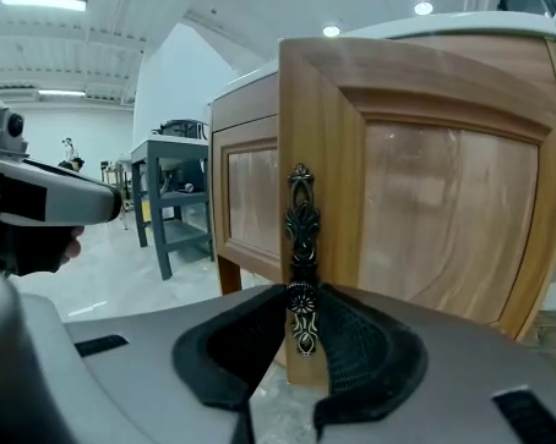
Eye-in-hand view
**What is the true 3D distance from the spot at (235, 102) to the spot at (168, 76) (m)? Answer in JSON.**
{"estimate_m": 3.694}

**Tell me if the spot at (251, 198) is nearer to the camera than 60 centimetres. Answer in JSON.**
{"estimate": true}

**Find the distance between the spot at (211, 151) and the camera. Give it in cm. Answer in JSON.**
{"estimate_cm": 39.2}

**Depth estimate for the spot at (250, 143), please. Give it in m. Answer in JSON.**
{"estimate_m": 0.309}

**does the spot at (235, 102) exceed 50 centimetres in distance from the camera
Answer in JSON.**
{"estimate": false}

